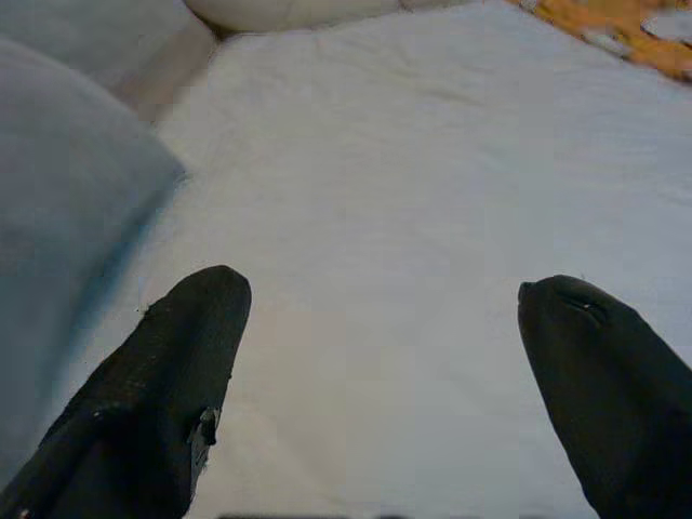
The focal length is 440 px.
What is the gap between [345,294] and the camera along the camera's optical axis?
1.150ft

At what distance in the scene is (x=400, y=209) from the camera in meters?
0.432

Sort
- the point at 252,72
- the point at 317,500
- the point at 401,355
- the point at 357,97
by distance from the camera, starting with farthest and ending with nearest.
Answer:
1. the point at 252,72
2. the point at 357,97
3. the point at 401,355
4. the point at 317,500

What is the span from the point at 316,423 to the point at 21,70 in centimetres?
38.2

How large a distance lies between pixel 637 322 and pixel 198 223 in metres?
0.431

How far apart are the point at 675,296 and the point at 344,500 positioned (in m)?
0.270

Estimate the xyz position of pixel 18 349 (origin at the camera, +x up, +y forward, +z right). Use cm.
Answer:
(-6.1, 30.1, -22.7)

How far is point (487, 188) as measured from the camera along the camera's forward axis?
44.5cm

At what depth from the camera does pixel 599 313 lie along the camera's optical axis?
0.255 feet

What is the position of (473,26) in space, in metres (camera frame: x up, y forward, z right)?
(0.473, 0.887, 0.246)

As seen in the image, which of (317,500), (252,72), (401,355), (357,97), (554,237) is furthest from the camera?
(252,72)

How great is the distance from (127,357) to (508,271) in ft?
1.078

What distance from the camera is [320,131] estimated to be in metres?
0.589

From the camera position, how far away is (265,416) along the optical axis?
28.2 centimetres

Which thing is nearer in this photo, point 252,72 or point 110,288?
point 110,288

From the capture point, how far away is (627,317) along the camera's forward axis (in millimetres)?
76

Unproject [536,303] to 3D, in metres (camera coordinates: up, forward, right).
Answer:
(-0.009, 0.095, 0.040)

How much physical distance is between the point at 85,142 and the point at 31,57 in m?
0.094

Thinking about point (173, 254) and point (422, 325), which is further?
point (173, 254)

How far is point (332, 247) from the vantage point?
0.398 meters

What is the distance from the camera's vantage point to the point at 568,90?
60.6cm

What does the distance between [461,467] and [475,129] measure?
41.7 centimetres

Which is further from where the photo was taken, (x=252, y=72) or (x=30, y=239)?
(x=252, y=72)
